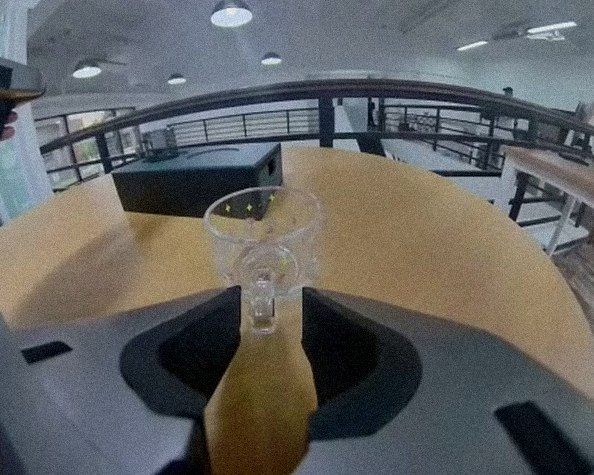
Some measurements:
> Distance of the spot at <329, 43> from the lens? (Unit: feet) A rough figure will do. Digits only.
13
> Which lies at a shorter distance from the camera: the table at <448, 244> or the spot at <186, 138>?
table at <448, 244>
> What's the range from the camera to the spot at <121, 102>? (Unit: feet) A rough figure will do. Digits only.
11
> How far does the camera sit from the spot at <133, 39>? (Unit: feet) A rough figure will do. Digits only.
7
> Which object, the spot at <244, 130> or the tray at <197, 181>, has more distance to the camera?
spot at <244, 130>
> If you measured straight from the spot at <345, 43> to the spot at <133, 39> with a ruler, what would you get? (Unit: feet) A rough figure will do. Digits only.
18
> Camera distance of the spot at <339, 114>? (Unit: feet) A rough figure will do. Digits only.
16
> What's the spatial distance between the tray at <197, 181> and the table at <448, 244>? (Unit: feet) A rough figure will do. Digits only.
1
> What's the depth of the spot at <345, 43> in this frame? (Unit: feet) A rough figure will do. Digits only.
13
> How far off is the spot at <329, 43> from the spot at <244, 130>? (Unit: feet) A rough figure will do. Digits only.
12
